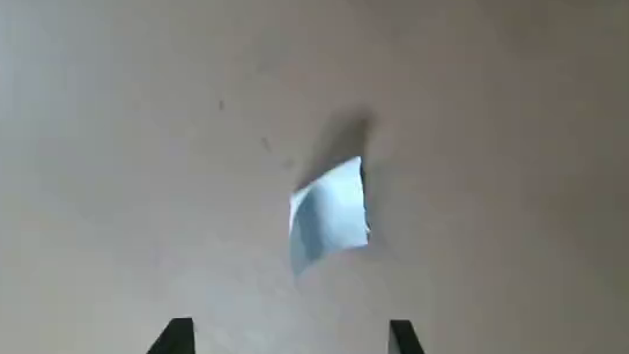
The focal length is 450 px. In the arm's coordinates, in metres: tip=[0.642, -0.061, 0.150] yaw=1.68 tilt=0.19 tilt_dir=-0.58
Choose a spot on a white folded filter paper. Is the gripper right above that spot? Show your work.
White folded filter paper: at (330, 213)
Going straight down, the gripper lands at: (331, 205)
Offset right in the picture: about -0.002 m
Offset up in the picture: about -0.005 m
Picture right, in the arm's axes = (cos(yaw), sin(yaw)) = (cos(1.68), sin(1.68)) = (-0.109, 0.994)
Picture up, in the arm's axes = (-sin(yaw), cos(yaw)) = (-0.994, -0.109)
Move = offset right * picture right + offset up * picture up = -0.002 * (-0.109, 0.994) + (-0.005) * (-0.994, -0.109) = (0.005, -0.001) m
Goal = tip + move = (0.642, -0.061) + (0.005, -0.001) = (0.647, -0.062) m
Length of the move = sqrt(0.005^2 + (-0.001)^2) = 0.005 m
Lined up (within 0.02 m)? 0.005 < 0.02, so yes
